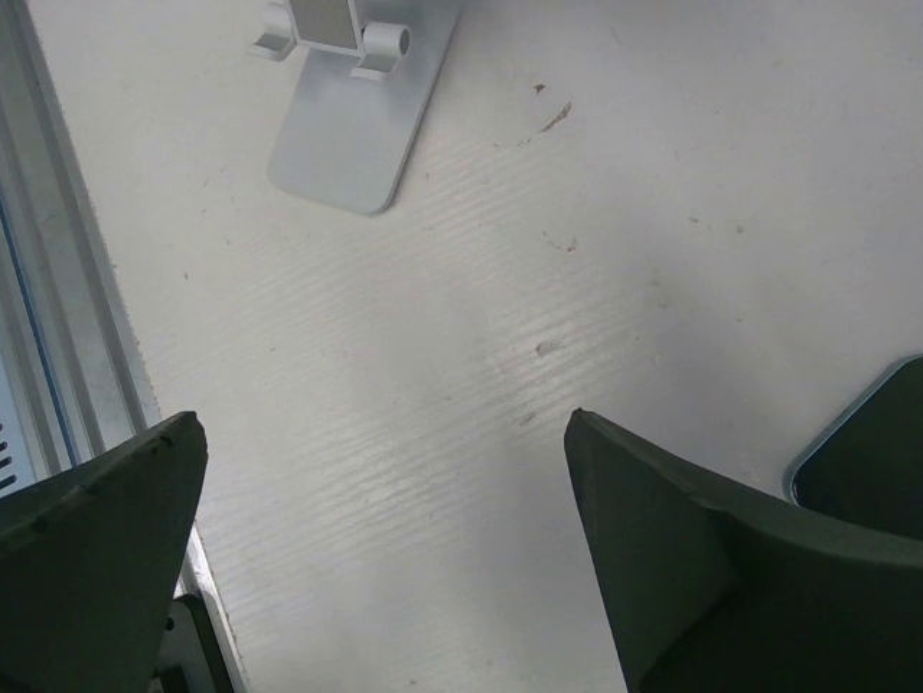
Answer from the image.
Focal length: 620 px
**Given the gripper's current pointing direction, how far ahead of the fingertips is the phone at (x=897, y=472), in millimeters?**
around 24 mm

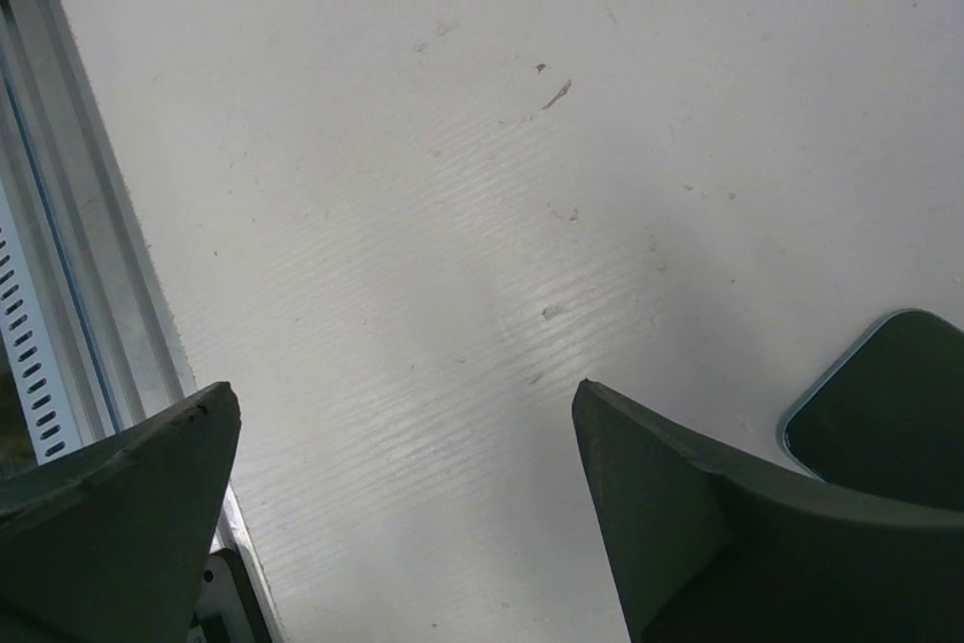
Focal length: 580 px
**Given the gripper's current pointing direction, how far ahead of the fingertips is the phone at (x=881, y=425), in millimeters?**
around 27 mm

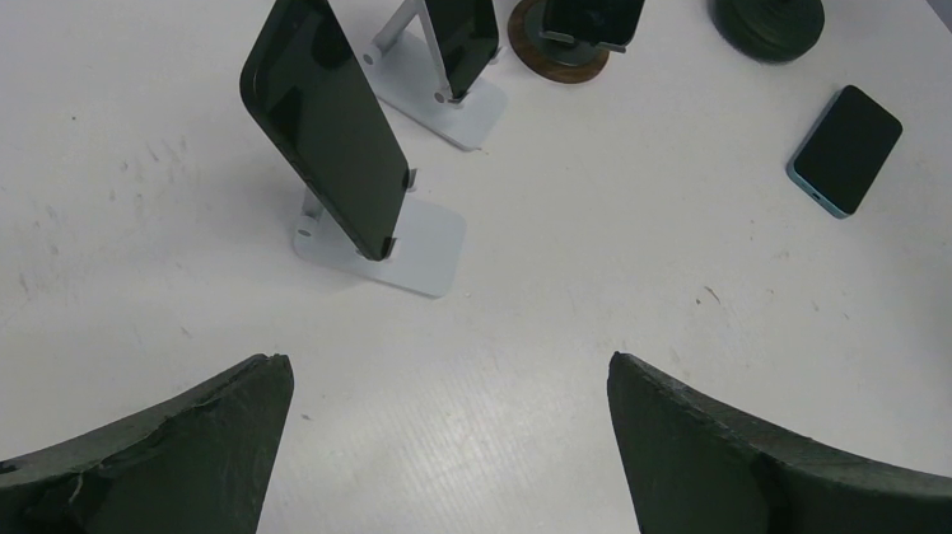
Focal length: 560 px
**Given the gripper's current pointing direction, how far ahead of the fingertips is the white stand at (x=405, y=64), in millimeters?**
around 318 mm

